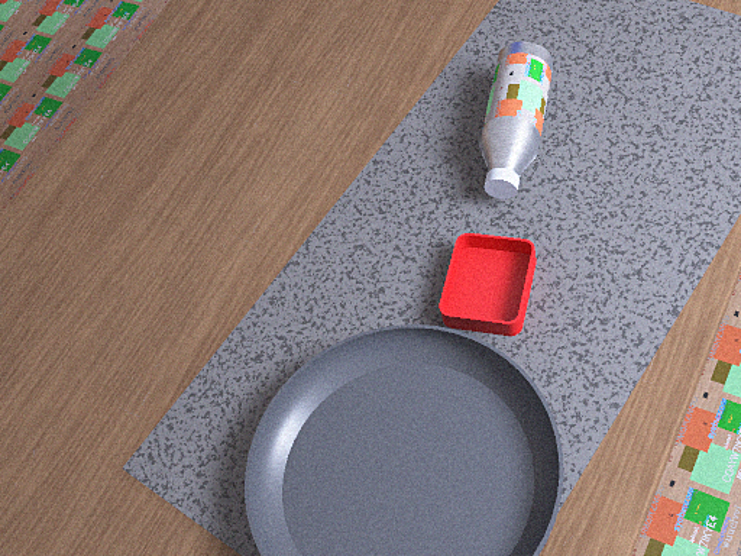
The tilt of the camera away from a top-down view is 34°.
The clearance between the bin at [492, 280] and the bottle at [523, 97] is 47 mm.
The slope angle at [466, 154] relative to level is 0°.
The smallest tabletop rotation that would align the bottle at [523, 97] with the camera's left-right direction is 77°.
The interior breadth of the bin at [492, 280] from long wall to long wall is 66 mm.
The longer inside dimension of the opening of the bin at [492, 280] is 81 mm.
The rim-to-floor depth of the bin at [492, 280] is 20 mm.
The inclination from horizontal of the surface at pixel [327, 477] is 0°.
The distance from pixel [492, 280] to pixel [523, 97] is 176 mm.
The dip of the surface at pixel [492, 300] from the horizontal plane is 0°.
